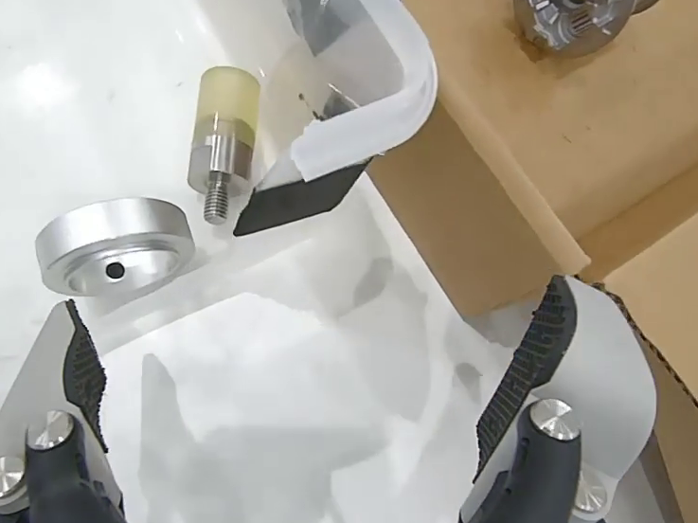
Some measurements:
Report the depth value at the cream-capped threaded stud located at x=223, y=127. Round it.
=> 17 centimetres
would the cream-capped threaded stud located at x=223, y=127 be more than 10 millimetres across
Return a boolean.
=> true
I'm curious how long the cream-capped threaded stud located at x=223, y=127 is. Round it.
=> 6 centimetres
